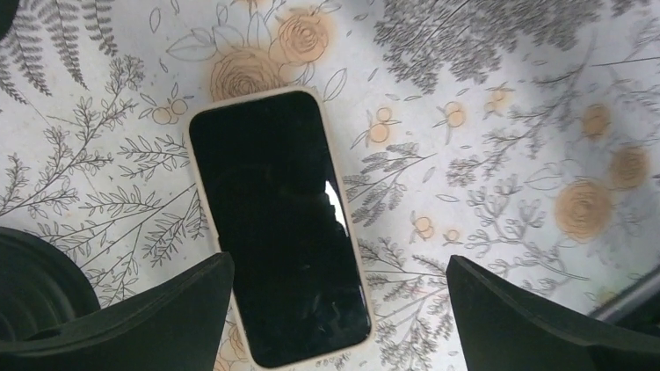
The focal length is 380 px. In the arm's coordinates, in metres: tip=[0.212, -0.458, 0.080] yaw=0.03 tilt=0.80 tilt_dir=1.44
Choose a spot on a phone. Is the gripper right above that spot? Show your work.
Phone: pixel (279, 215)
Going straight down, the gripper lands at: (325, 240)
Gap right in the picture ≈ -0.025 m
Gap up in the picture ≈ 0.014 m
Picture right, in the arm's axes = (cos(yaw), sin(yaw)) = (cos(0.03), sin(0.03)) = (1.000, 0.030)
Picture up, in the arm's axes = (-sin(yaw), cos(yaw)) = (-0.030, 1.000)
Move = gap right · picture right + gap up · picture up = -0.025 · (1.000, 0.030) + 0.014 · (-0.030, 1.000) = (-0.025, 0.013) m
New position = tip + move = (0.212, -0.458) + (-0.025, 0.013) = (0.187, -0.445) m
Length of the move = √((-0.025)² + 0.013²) = 0.028 m
Lined up (within 0.02 m)? 0.028 ≥ 0.02, so no
